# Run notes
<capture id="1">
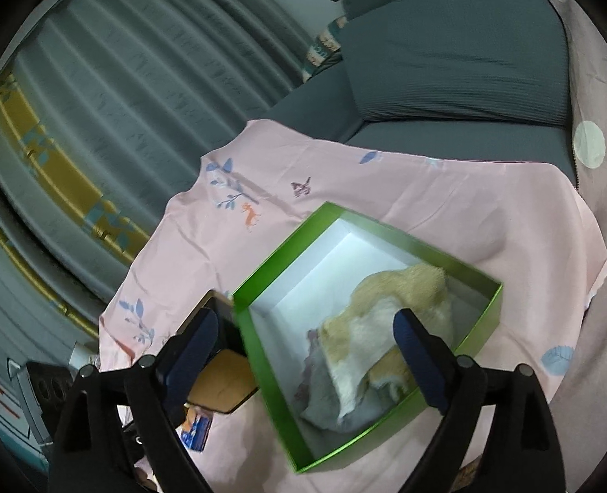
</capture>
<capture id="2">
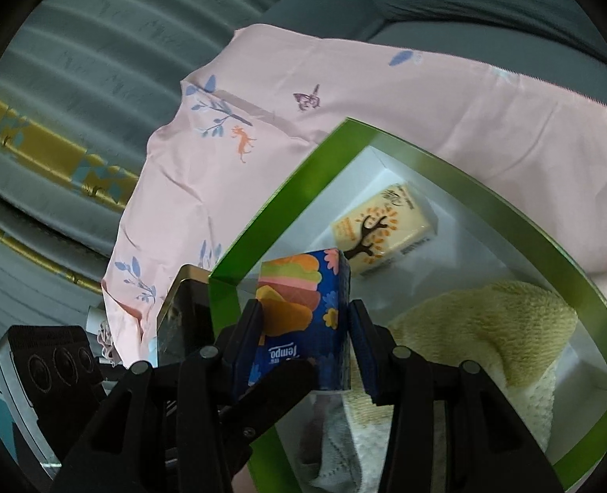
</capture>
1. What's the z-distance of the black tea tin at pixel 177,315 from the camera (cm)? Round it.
Approx. 21 centimeters.
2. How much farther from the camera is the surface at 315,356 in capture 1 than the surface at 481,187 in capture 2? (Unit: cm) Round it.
16 centimeters.
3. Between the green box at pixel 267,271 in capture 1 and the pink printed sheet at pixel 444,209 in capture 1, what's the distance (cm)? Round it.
Approx. 27 centimeters.
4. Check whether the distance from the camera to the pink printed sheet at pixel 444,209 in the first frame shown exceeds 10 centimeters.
Yes.
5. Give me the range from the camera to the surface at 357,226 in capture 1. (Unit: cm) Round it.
Approx. 31 centimeters.
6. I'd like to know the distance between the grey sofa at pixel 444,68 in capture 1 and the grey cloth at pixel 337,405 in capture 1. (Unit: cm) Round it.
Approx. 59 centimeters.
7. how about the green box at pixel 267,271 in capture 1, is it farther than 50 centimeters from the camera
No.
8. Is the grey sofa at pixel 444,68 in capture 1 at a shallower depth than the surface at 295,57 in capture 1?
Yes.
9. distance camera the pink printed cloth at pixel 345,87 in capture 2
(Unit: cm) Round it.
Approx. 31 centimeters.
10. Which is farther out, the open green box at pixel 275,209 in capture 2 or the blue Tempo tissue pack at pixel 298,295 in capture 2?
The open green box.
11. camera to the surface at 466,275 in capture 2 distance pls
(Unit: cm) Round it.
Approx. 13 centimeters.
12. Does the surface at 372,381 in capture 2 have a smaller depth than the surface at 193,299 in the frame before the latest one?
Yes.
